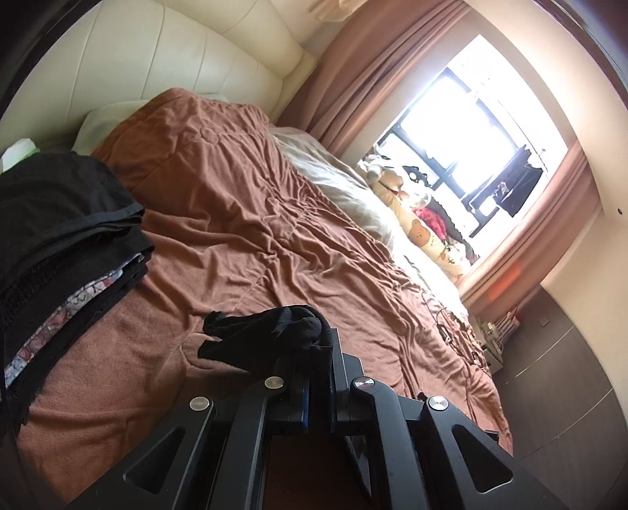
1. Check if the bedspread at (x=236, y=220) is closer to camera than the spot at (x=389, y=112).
Yes.
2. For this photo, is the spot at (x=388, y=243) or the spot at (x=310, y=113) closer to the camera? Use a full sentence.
Of the two, the spot at (x=388, y=243) and the spot at (x=310, y=113), the one nearest the camera is the spot at (x=388, y=243).
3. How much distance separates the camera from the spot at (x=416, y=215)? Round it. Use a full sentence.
Relative to the camera, the spot at (x=416, y=215) sits at a depth of 63 in.
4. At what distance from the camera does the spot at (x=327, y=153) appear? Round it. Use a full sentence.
Judging by eye, the spot at (x=327, y=153) is 47 in from the camera.
